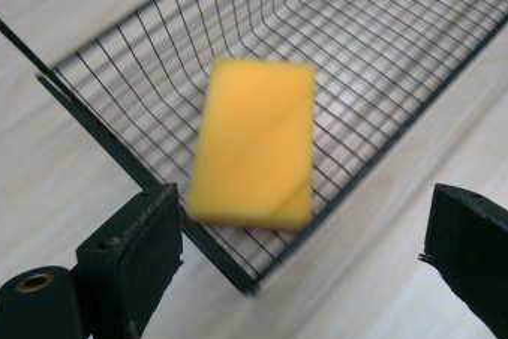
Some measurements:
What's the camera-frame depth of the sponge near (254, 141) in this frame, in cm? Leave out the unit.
19.4
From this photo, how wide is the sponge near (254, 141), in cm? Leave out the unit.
6.9
